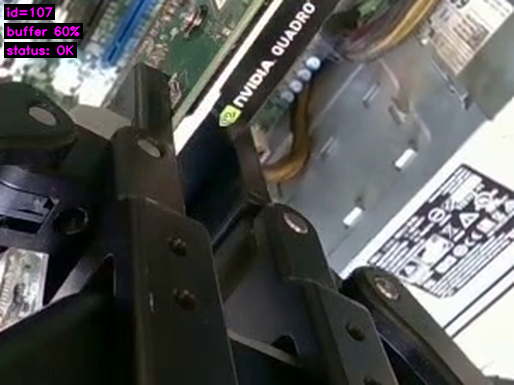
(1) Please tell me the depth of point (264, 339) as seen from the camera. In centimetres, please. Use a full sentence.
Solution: The image puts point (264, 339) at a depth of 10.6 cm.
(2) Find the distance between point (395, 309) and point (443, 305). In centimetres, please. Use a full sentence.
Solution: The Euclidean distance from point (395, 309) to point (443, 305) measures 23.9 cm.
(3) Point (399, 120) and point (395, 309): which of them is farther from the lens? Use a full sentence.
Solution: Measured from the camera, the farther of point (399, 120) and point (395, 309) is point (399, 120).
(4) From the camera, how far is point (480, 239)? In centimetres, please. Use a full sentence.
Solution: Point (480, 239) has a depth from the camera of 32.3 cm.
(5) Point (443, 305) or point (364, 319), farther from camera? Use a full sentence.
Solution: Of point (443, 305) and point (364, 319), the one farther from the camera is point (443, 305).
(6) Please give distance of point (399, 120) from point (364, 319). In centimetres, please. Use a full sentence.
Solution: The vector from point (399, 120) to point (364, 319) has a length of 25.1 cm.
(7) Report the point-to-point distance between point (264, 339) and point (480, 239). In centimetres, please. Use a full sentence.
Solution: A straight line from point (264, 339) to point (480, 239) would be 23.8 cm long.
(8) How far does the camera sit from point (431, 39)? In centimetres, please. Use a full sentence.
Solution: From where the picture was taken, point (431, 39) is about 34.6 cm away.
